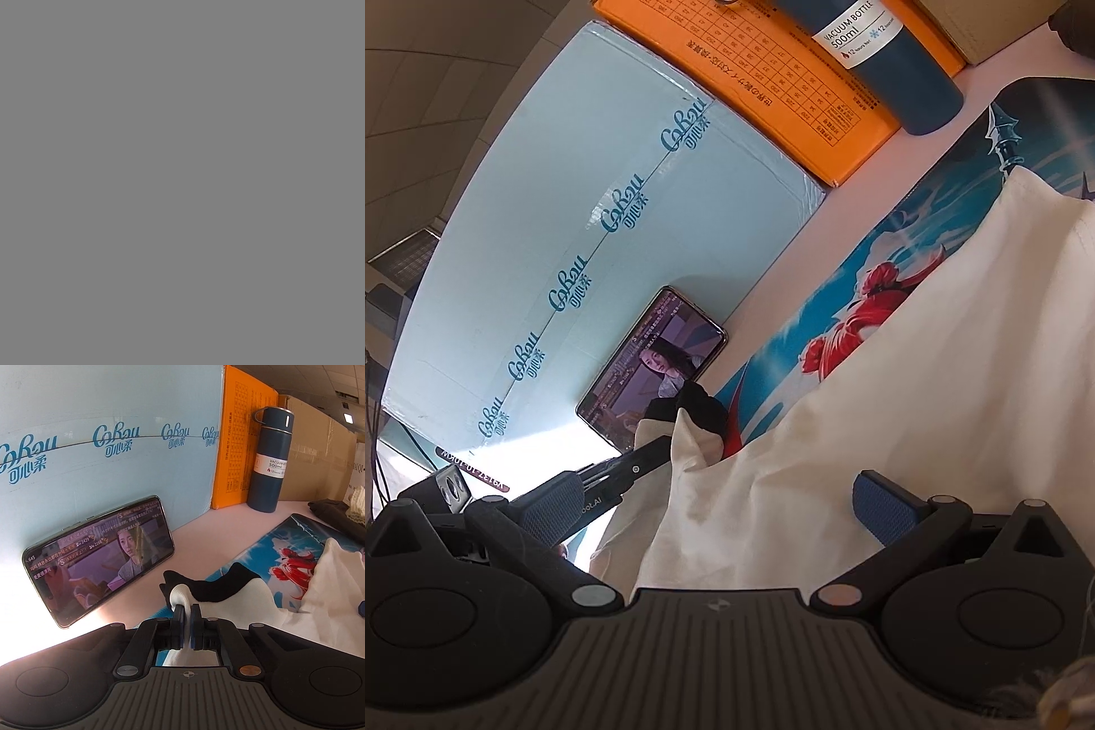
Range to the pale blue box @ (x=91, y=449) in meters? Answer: 0.15 meters
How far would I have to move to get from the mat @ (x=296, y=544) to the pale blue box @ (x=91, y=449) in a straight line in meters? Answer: 0.30 meters
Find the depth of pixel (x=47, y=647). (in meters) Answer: 0.13 meters
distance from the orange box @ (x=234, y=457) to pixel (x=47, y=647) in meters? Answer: 0.40 meters
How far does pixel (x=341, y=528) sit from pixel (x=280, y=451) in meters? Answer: 0.22 meters
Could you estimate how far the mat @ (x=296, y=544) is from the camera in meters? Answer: 0.30 meters
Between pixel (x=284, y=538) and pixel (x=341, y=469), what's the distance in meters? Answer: 0.49 meters
